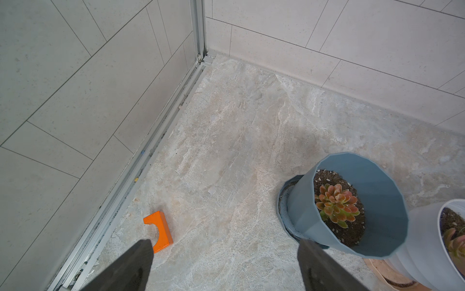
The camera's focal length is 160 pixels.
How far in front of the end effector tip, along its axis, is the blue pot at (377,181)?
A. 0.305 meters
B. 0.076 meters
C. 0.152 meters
C. 0.152 meters
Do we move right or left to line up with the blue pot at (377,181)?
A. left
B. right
B. right
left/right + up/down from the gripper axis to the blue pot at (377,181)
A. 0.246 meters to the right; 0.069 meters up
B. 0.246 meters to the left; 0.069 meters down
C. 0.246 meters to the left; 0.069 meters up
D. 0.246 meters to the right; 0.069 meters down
D. 0.246 meters to the right; 0.069 meters down
